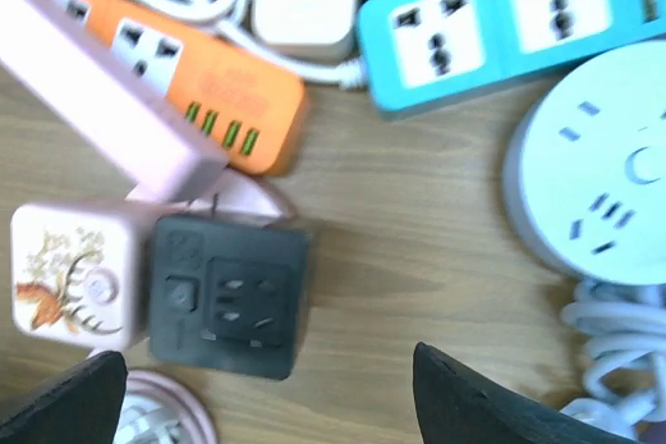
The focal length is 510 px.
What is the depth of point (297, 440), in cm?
29.3
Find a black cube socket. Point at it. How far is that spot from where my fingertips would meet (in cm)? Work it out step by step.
Where the fingertips would meet: pixel (267, 359), depth ≈ 14.9 cm
Black cube socket: pixel (229, 280), depth ≈ 18.9 cm
Ahead = object depth - fingertip depth = 18.9 - 14.9 = 4.0 cm
Right of the fingertips ≈ -1.5 cm
Down from the fingertips ≈ -2.4 cm
Total distance = √(ahead² + right² + down²) = √(4.0² + (-1.5)² + (-2.4)²) = 4.9 cm
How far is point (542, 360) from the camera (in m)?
0.263
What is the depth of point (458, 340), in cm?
26.7
